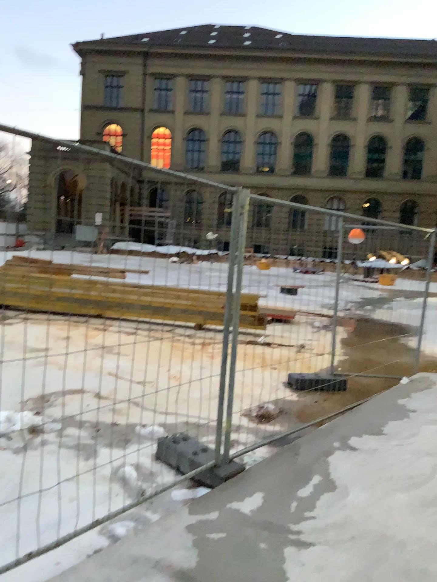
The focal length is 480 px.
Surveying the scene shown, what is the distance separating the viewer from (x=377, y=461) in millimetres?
3410

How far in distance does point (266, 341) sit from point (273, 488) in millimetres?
1019

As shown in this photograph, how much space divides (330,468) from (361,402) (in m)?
1.47

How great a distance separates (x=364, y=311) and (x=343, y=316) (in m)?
0.38

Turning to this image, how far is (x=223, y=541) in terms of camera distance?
2.49 metres

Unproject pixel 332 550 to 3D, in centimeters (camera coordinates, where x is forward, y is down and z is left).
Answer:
(245, 135, -58)

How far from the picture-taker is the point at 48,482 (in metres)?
3.01

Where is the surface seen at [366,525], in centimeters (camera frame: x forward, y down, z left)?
(266, 133, -82)

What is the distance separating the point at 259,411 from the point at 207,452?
578 millimetres

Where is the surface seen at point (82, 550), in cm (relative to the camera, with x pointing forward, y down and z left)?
(242, 133, 68)

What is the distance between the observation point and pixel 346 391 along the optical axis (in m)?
4.61

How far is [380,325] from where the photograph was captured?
489 cm

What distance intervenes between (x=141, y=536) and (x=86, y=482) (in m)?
0.67

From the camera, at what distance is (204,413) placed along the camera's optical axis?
10.1 ft

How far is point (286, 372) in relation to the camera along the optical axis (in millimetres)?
3807

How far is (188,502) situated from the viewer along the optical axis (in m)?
2.86

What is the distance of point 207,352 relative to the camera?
3.02 meters
